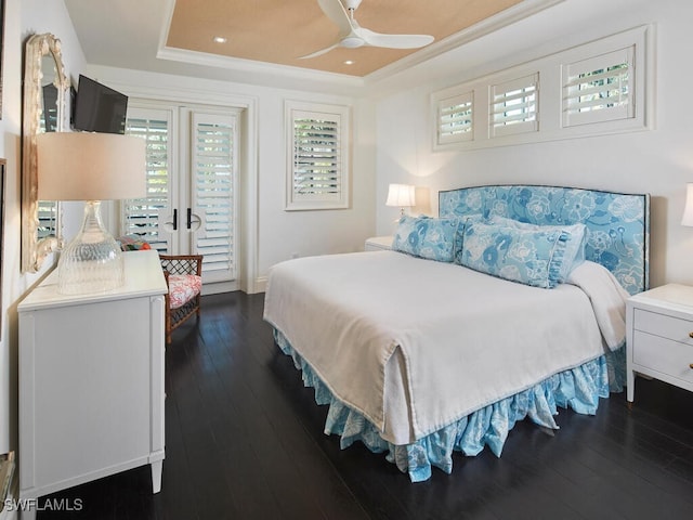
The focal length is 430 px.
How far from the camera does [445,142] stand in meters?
4.50

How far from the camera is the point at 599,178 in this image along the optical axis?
10.3ft

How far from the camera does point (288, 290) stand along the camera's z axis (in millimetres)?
2967

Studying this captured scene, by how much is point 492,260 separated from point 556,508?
157 centimetres

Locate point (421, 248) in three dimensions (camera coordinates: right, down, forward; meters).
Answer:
(0.64, -0.10, 3.61)

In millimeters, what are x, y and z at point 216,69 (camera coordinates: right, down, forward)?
(-1318, -1919, 4316)

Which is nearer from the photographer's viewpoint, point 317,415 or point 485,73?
point 317,415

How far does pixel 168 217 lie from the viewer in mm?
4754

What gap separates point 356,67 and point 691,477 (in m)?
4.30

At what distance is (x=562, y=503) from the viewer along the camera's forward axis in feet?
5.62

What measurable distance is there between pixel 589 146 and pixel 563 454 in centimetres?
224

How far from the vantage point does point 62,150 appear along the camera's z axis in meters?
1.65

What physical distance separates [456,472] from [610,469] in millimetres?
700

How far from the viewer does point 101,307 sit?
5.44ft

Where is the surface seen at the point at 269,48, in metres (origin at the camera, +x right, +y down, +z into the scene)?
(-0.72, -1.96, 3.96)

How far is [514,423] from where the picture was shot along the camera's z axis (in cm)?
228

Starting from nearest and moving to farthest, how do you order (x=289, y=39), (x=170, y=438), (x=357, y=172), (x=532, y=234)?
1. (x=170, y=438)
2. (x=532, y=234)
3. (x=289, y=39)
4. (x=357, y=172)

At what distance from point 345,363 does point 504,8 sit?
2.73 m

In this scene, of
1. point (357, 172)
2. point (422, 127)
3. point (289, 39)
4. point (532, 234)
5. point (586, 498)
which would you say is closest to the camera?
point (586, 498)

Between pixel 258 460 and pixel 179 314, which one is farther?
pixel 179 314

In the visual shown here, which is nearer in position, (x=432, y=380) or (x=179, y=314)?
(x=432, y=380)

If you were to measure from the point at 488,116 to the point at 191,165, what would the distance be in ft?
10.5

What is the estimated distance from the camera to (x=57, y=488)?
162 cm
